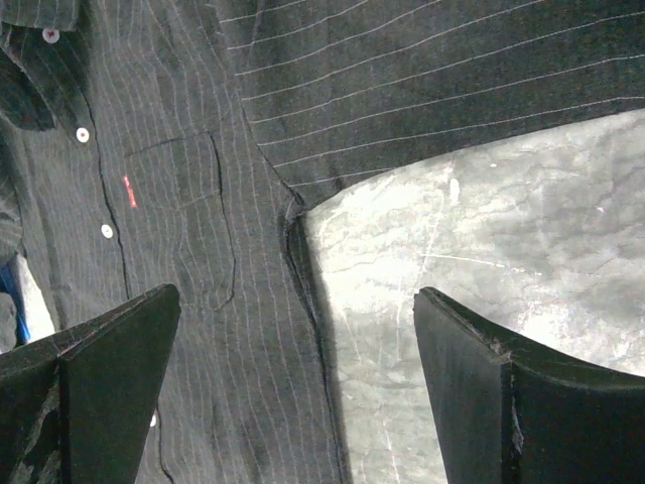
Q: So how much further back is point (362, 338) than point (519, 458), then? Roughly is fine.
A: 147 millimeters
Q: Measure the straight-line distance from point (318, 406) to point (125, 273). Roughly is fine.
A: 211 millimeters
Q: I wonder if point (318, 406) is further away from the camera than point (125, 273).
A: no
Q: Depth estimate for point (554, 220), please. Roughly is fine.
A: 155 millimeters
